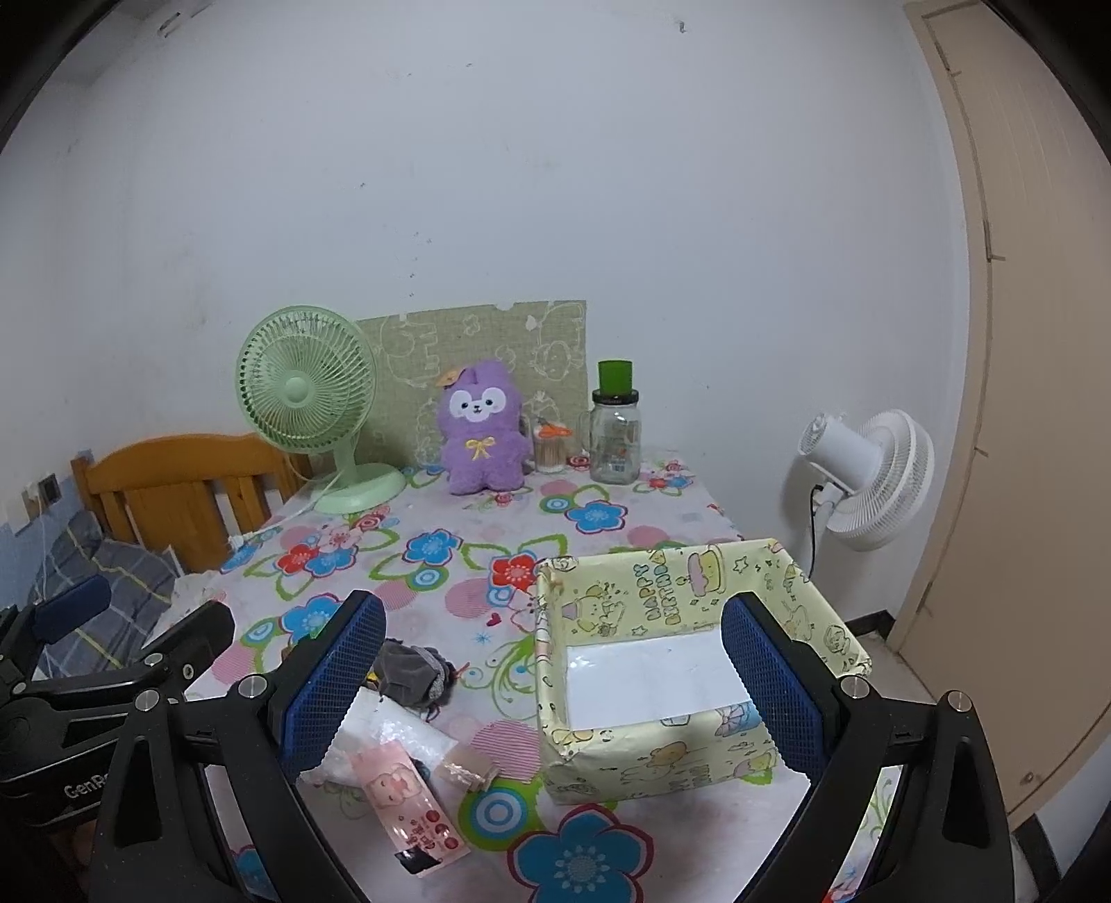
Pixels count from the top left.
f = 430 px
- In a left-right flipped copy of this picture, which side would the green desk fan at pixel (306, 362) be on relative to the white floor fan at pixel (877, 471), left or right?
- right
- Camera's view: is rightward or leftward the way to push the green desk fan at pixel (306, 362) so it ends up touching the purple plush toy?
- rightward
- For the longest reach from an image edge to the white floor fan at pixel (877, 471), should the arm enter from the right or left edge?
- left
